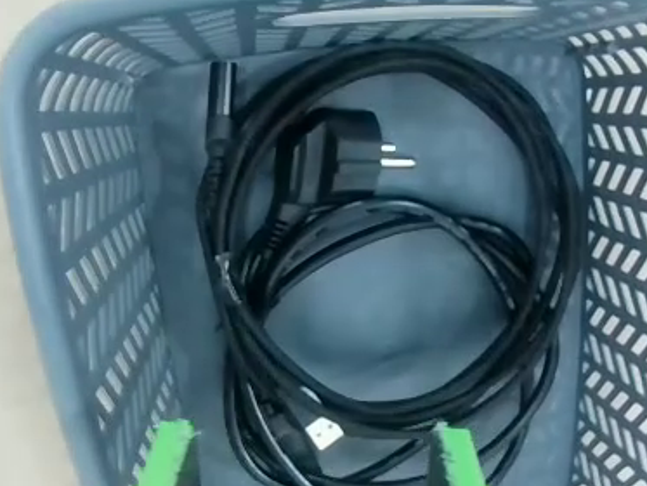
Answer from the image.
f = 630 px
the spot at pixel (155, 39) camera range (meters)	0.174
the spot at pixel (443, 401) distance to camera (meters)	0.265
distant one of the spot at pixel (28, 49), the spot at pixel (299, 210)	spot at pixel (299, 210)
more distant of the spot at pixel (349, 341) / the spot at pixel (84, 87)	spot at pixel (349, 341)
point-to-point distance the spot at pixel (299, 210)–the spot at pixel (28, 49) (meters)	0.136
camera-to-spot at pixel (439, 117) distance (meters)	0.267
